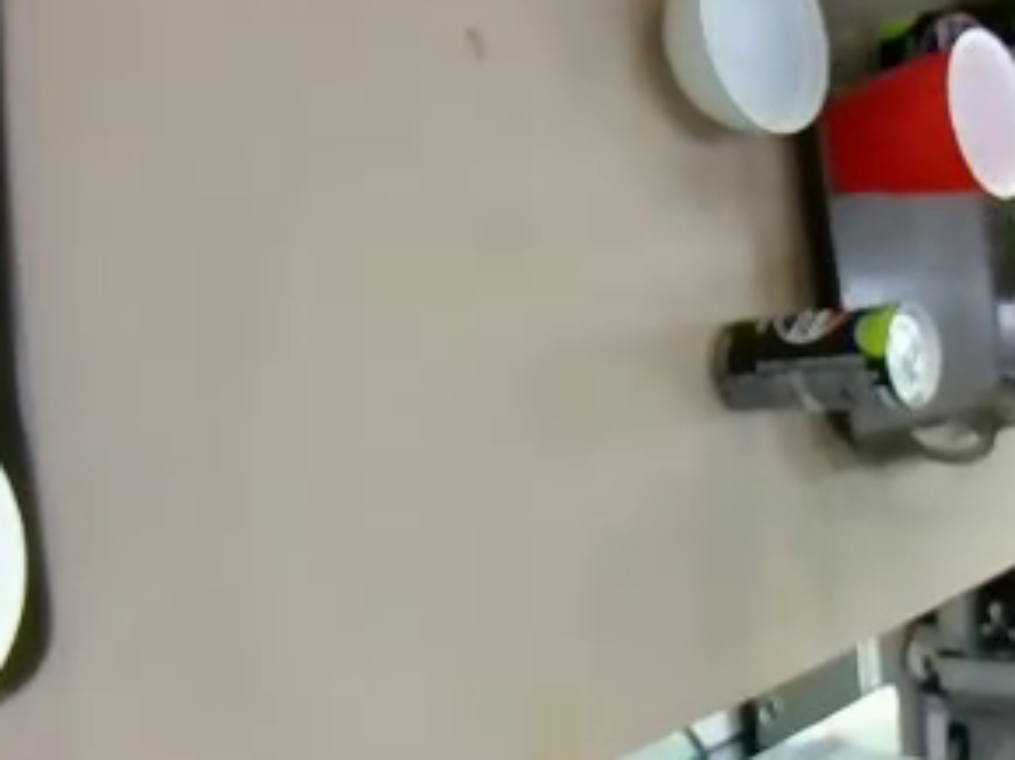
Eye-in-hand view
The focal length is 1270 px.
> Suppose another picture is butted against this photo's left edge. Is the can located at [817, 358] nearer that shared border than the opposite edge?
No
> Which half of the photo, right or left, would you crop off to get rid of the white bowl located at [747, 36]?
Right
